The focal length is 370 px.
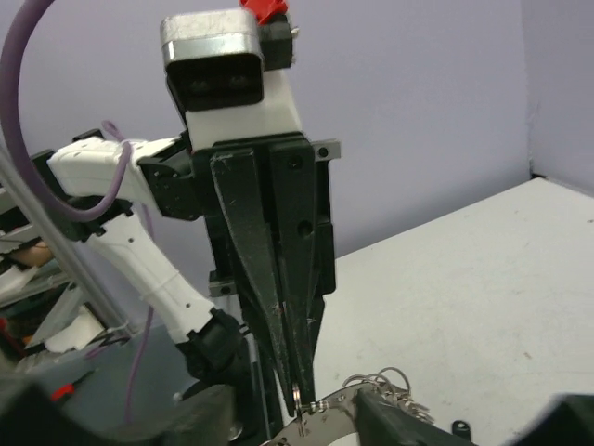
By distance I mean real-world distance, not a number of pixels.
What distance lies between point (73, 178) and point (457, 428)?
20.95 inches

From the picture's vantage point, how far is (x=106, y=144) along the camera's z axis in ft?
1.296

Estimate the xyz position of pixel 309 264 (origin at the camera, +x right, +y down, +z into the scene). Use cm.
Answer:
(0.7, 1.9, 16.7)

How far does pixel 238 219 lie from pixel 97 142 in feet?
1.045

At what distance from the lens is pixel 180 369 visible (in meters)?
0.674

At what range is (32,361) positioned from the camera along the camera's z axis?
865 millimetres

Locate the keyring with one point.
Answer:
[320, 426]

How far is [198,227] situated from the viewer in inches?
31.02

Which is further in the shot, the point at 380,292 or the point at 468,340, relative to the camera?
the point at 380,292

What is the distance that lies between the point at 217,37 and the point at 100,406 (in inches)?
28.68

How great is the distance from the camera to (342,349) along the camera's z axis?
0.591m

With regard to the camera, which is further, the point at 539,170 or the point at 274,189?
the point at 539,170

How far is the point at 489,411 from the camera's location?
1.415 feet

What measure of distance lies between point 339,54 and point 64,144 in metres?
0.539

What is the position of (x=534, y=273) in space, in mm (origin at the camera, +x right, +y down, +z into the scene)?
(391, 85, 591)

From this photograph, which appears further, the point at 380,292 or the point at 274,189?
the point at 380,292

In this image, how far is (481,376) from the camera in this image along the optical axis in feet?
1.545

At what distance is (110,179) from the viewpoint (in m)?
0.387
